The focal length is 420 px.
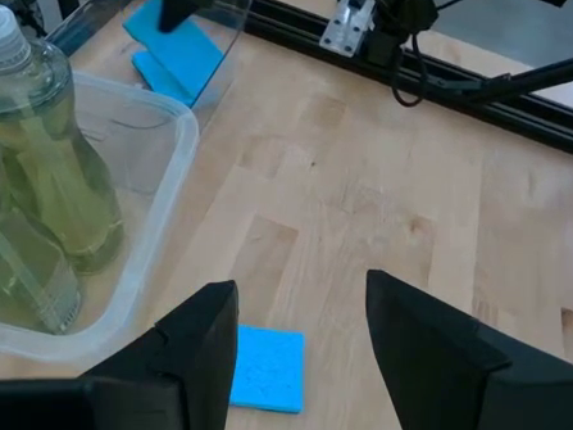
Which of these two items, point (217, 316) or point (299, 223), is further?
point (299, 223)

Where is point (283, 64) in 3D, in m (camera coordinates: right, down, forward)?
(-0.004, -0.207, 0.572)

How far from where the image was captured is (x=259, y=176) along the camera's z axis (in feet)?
1.51

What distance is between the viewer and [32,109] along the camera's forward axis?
0.21 metres

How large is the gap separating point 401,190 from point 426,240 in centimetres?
6.7

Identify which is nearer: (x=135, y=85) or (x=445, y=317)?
(x=445, y=317)

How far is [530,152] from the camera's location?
57.4 cm

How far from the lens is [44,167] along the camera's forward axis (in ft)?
0.79

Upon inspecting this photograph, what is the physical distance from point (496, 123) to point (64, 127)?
1.809 feet

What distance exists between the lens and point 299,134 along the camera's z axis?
0.51 m

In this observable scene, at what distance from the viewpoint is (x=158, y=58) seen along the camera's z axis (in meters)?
0.43

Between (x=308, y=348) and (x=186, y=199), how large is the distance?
0.622 feet

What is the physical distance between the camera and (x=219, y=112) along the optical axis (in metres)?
0.50

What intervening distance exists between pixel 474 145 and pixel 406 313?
0.54 m

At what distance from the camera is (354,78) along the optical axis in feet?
1.92

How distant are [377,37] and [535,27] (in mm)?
2331

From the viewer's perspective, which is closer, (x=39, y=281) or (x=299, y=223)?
(x=39, y=281)

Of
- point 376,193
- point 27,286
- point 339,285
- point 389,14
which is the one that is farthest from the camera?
point 389,14

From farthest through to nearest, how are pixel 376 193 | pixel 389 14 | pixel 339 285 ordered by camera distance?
pixel 389 14 > pixel 376 193 > pixel 339 285

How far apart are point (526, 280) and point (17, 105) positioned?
1.587 feet

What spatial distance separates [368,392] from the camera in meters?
0.36

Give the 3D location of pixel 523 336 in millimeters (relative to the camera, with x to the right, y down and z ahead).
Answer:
(231, 119, 418)

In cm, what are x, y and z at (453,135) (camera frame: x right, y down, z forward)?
(21.9, -10.5, 56.1)
